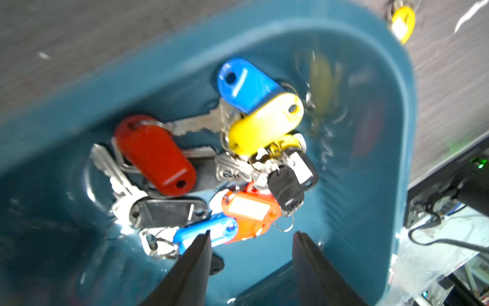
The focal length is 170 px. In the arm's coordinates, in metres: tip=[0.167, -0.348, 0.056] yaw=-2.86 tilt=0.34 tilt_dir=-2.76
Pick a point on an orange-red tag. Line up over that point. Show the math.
Orange-red tag: pixel (251, 209)
Going straight down, the gripper lands at: (232, 202)
Error right in the picture ≈ 0.016 m
Error up in the picture ≈ -0.011 m
Picture right, in the arm's axes = (cos(yaw), sin(yaw)) = (cos(-2.86), sin(-2.86)) = (-0.961, -0.278)
Picture up, in the arm's axes = (-sin(yaw), cos(yaw)) = (0.278, -0.961)
Move = error right × picture right + error up × picture up = 0.016 × (-0.961, -0.278) + (-0.011) × (0.278, -0.961) = (-0.018, 0.006) m
New position = tip + move = (0.167, -0.348) + (-0.018, 0.006) = (0.149, -0.342) m
Distance to move = √((-0.018)² + 0.006²) = 0.019 m
Lined up before the move (within 0.02 m)? 0.019 < 0.02, so yes
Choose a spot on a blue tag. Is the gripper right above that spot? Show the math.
Blue tag: pixel (219, 228)
Going straight down, the gripper lands at: (232, 202)
Error right in the picture ≈ -0.010 m
Error up in the picture ≈ -0.022 m
Picture right, in the arm's axes = (cos(yaw), sin(yaw)) = (cos(-2.86), sin(-2.86)) = (-0.961, -0.278)
Picture up, in the arm's axes = (-sin(yaw), cos(yaw)) = (0.278, -0.961)
Move = error right × picture right + error up × picture up = -0.010 × (-0.961, -0.278) + (-0.022) × (0.278, -0.961) = (0.003, 0.024) m
New position = tip + move = (0.167, -0.348) + (0.003, 0.024) = (0.170, -0.324) m
Distance to move = √(0.003² + 0.024²) = 0.024 m
Lined up (within 0.02 m)? 0.024 ≥ 0.02, so no
